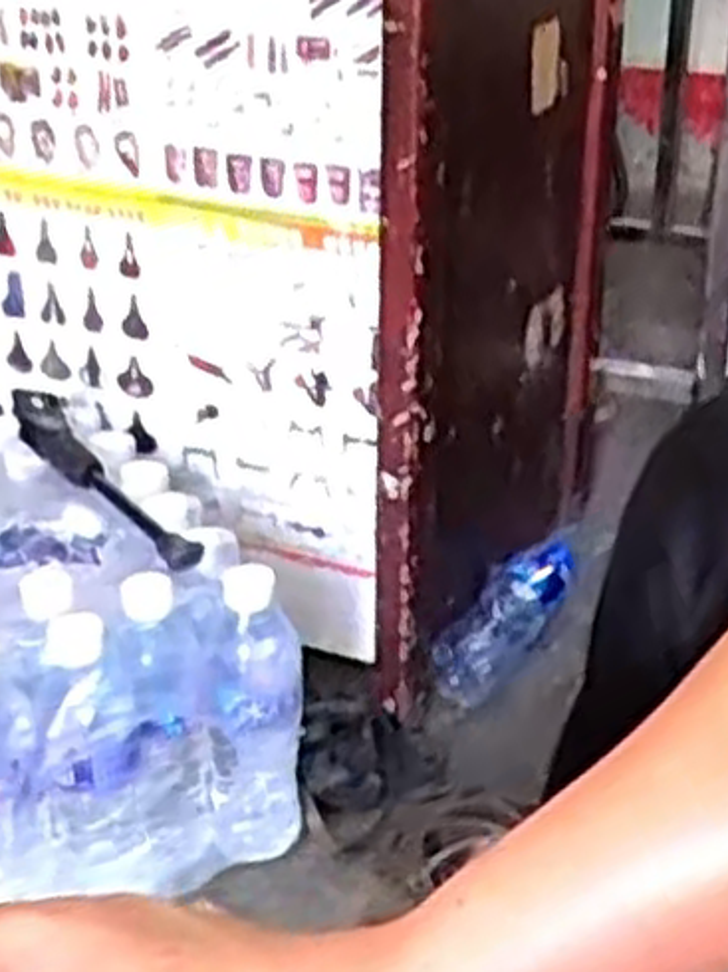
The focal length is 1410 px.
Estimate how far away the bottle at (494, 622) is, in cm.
122.5
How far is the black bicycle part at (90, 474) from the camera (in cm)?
100.7
